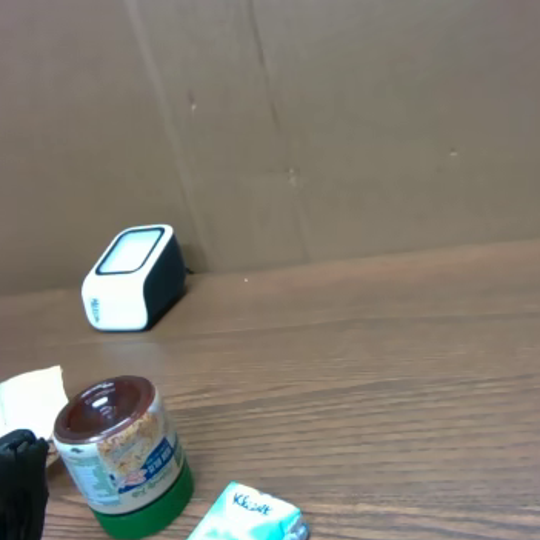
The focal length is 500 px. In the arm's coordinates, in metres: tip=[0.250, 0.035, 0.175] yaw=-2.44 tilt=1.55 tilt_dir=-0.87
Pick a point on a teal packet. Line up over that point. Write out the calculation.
Teal packet: at (253, 523)
Spot straight below the gripper: below the image
Error right in the image ~ -0.065 m
Error up in the image ~ 0.120 m
Image right, in the arm's axes = (cos(yaw), sin(yaw)) = (cos(-2.44), sin(-2.44)) = (-0.764, -0.645)
Image up, in the arm's axes = (-sin(yaw), cos(yaw)) = (0.645, -0.764)
Move = error right * image right + error up * image up = -0.065 * (-0.764, -0.645) + 0.120 * (0.645, -0.764) = (0.127, -0.050) m
New position = tip + move = (0.250, 0.035) + (0.127, -0.050) = (0.377, -0.015) m
Length of the move = sqrt(0.127**2 + (-0.050)**2) = 0.136 m
Lined up already (within 0.02 m)? 0.136 >= 0.02, so no
